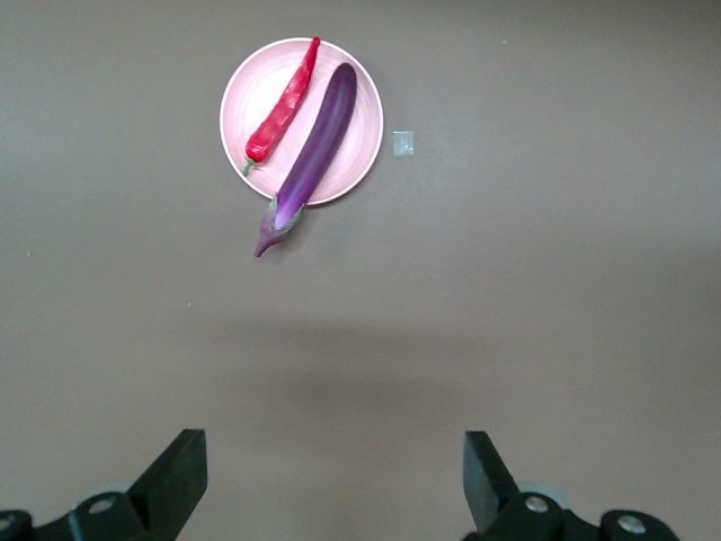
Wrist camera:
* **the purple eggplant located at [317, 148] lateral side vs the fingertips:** Left
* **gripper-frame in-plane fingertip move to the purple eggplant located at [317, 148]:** 4.6 centimeters left / 18.0 centimeters up
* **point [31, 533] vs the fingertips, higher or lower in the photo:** Lower
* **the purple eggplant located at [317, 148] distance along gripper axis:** 36.6 centimeters
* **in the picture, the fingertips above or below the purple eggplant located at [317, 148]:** Below
